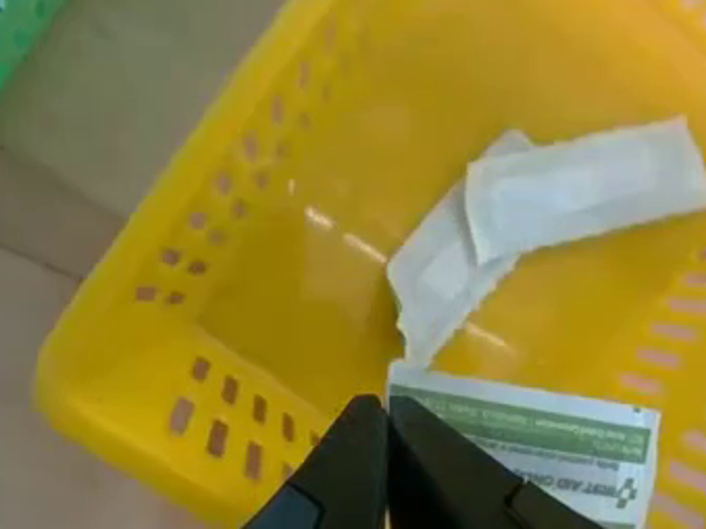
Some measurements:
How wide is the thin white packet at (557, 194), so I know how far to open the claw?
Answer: ~2.2 centimeters
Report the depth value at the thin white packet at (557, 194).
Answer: ~15.3 centimeters
